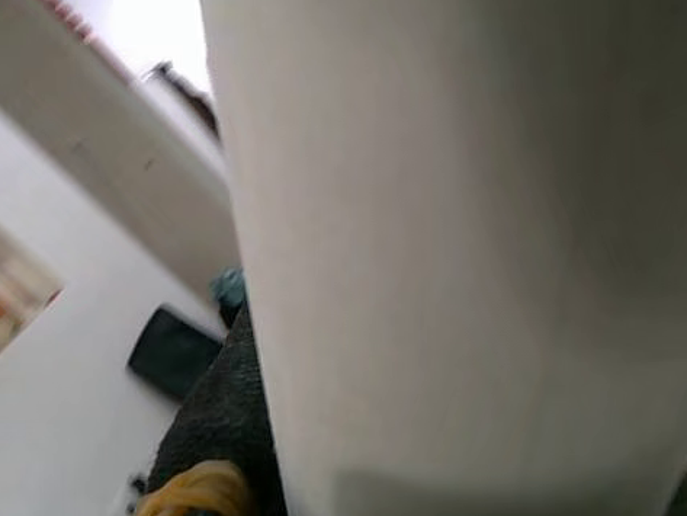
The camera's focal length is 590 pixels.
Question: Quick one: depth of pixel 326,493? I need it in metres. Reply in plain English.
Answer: Pixel 326,493 is at a depth of 0.061 m.

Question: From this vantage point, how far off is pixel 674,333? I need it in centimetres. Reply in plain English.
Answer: From the viewpoint of this photo, pixel 674,333 is 4.5 cm away.

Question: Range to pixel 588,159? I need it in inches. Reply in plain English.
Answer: Relative to the camera, pixel 588,159 sits at a depth of 1.6 in.

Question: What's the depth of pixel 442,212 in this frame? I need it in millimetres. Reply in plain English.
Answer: The range from the camera to pixel 442,212 is 44 mm.

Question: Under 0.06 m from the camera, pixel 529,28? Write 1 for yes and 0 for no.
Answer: 1

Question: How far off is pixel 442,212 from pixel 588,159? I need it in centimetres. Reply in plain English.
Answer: The actual distance between pixel 588,159 and pixel 442,212 is close to 1.1 cm.

